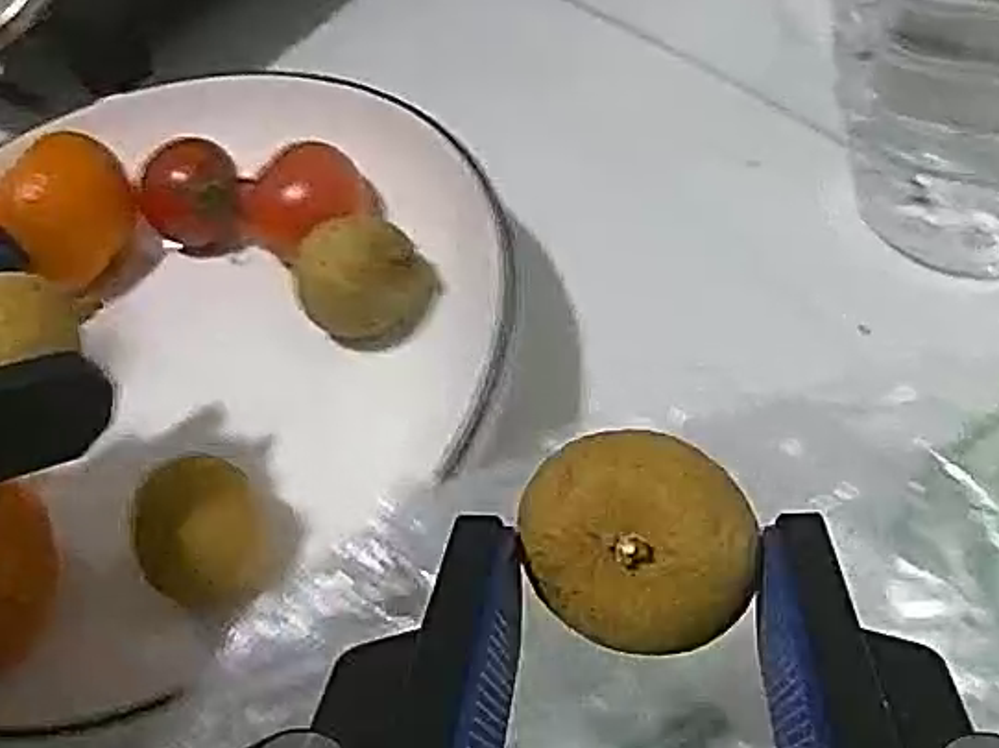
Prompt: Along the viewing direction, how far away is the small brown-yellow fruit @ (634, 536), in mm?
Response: 113 millimetres, roughly.

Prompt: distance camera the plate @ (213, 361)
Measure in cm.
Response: Around 23.7 centimetres.

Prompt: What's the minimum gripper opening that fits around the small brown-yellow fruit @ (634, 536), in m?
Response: 0.024 metres wide.

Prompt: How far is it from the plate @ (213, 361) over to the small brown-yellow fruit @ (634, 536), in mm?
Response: Straight line: 154 millimetres.

